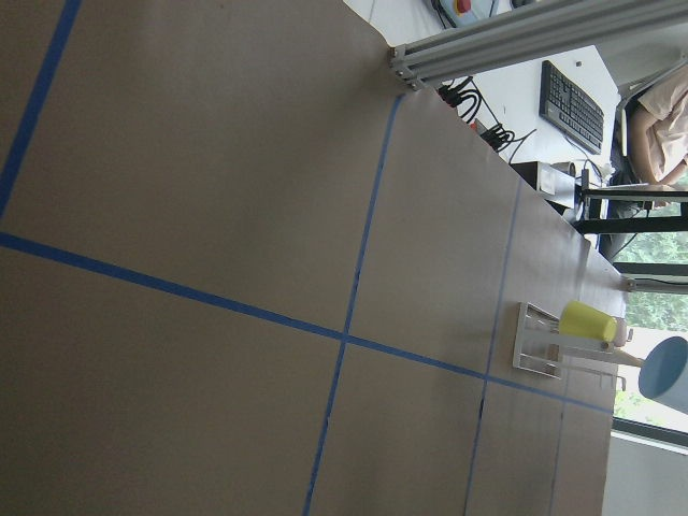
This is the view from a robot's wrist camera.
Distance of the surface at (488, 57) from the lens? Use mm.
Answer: Approximately 619 mm.
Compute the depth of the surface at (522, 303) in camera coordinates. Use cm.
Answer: Approximately 101.7 cm.
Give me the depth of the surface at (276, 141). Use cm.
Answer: Approximately 56.1 cm.
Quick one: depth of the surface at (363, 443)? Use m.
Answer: Approximately 0.680 m.
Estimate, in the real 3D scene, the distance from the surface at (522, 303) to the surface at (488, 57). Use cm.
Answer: Approximately 55.4 cm.
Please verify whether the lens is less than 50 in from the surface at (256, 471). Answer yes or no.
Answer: Yes.
